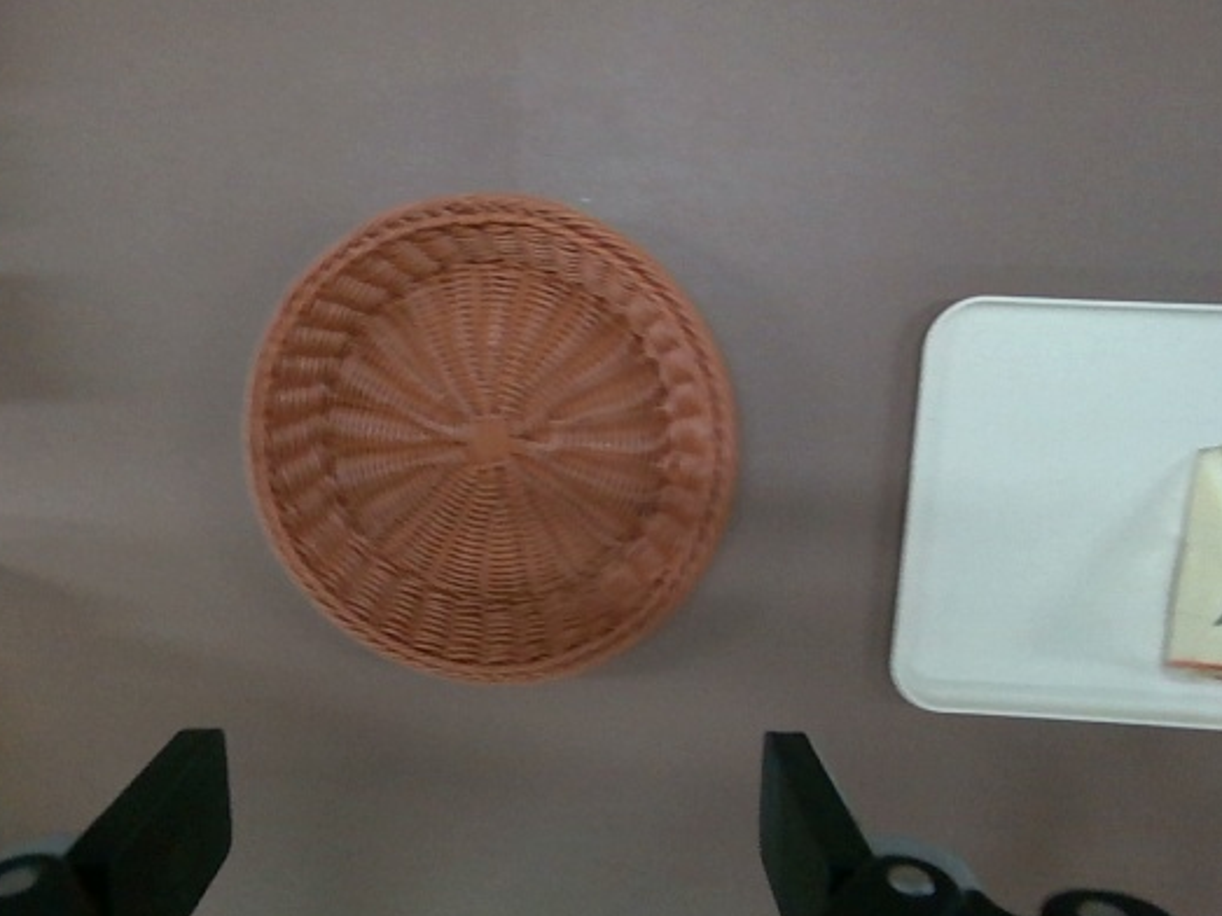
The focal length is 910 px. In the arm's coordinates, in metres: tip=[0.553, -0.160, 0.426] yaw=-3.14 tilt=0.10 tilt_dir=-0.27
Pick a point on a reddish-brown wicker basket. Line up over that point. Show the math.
Reddish-brown wicker basket: pixel (491, 435)
Spot straight below the gripper: (610, 446)
Gap right in the image ≈ -0.075 m
Gap up in the image ≈ 0.007 m
Image right, in the arm's axes = (cos(yaw), sin(yaw)) = (cos(-3.14), sin(-3.14)) = (-1.000, -0.002)
Image up, in the arm's axes = (-sin(yaw), cos(yaw)) = (0.002, -1.000)
Move = gap right × image right + gap up × image up = -0.075 × (-1.000, -0.002) + 0.007 × (0.002, -1.000) = (0.075, -0.007) m
Goal = tip + move = (0.553, -0.160) + (0.075, -0.007) = (0.628, -0.167) m
Length of the move = √(0.075² + (-0.007)²) = 0.075 m
Already lined up (within 0.02 m)? 0.075 ≥ 0.02, so no
